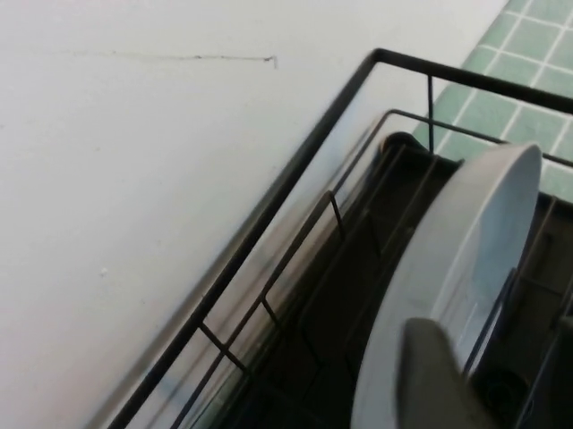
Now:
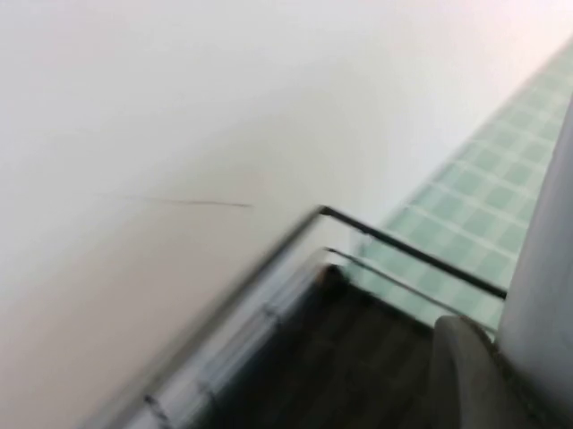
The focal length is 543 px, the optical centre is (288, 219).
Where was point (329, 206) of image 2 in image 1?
[387, 50]
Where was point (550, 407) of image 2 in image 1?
on the gripper
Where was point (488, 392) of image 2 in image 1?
on the gripper
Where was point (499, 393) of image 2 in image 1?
on the gripper
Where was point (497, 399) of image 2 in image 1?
on the gripper
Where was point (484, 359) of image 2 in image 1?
on the gripper
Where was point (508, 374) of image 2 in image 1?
on the gripper
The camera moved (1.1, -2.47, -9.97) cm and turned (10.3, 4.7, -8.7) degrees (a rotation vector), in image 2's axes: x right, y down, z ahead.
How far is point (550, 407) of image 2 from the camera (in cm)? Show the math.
Same point in image 1: it moves with the camera, so can't triangulate
Estimated depth ~ 10.0 cm
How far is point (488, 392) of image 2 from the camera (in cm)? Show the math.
Same point in image 1: it moves with the camera, so can't triangulate
Estimated depth ~ 8.3 cm
